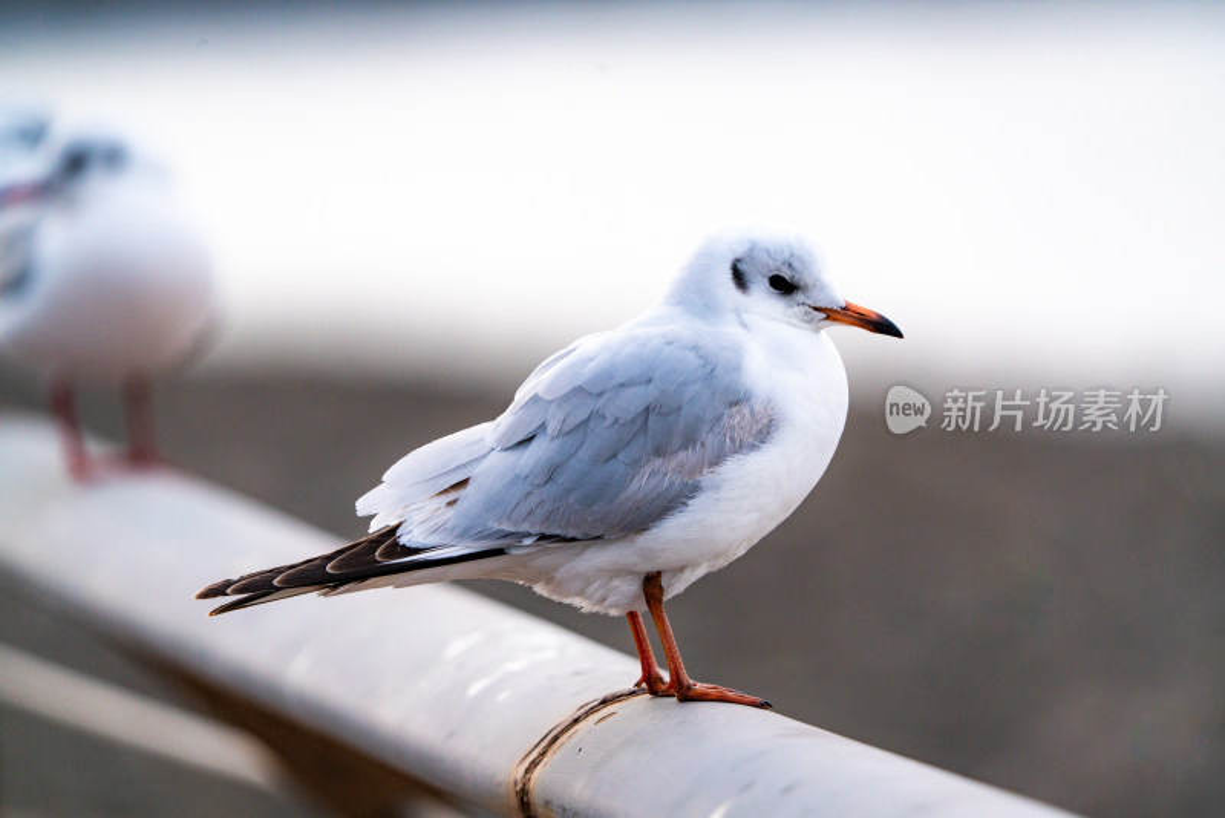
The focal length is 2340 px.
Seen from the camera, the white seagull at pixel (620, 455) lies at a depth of 102.2 cm.
